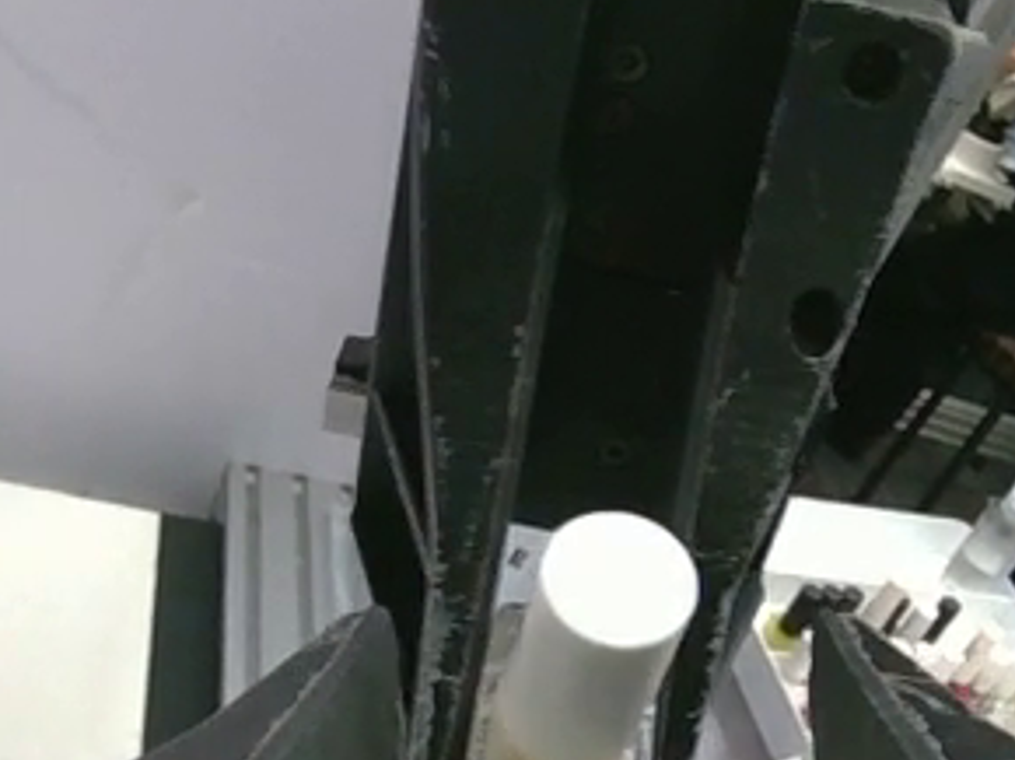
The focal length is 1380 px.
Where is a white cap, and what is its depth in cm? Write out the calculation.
Location: (617, 583)
Endpoints: (527, 609), (663, 674)
Span in pixels = √((663 − 527)² + (674 − 609)²) = 151 px
Actual span ≈ 1.5 cm
Distance from the camera = focal length × actual span / span in pixels = 1380 × 1.5 / 151 = 13.7 cm
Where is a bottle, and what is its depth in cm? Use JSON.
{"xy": [1006, 530], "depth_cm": 99.0}
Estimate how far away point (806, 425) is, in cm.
18.6
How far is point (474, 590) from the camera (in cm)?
18.0
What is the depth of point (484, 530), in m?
0.181
